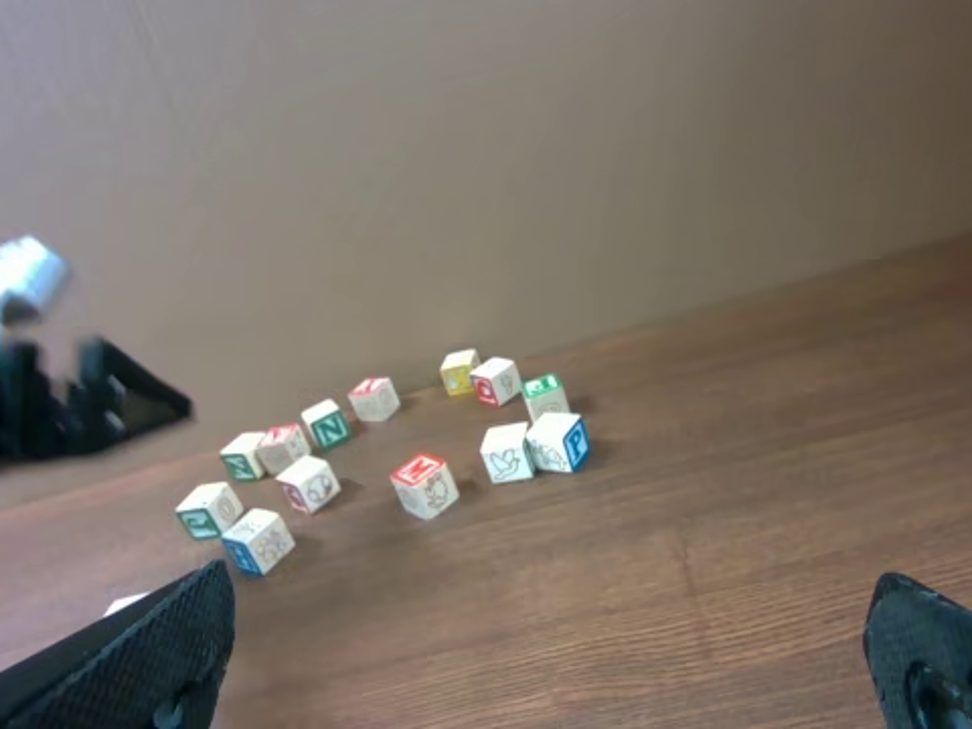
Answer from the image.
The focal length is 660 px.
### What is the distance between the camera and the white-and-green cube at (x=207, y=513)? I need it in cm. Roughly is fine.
around 49 centimetres

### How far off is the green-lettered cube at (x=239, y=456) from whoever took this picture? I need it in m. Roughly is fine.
around 0.56 metres

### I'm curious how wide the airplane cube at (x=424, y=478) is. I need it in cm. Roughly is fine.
around 4 centimetres

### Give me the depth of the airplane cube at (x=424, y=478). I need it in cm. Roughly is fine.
around 44 centimetres

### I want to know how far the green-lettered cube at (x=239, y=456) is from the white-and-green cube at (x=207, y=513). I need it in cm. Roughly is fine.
around 8 centimetres

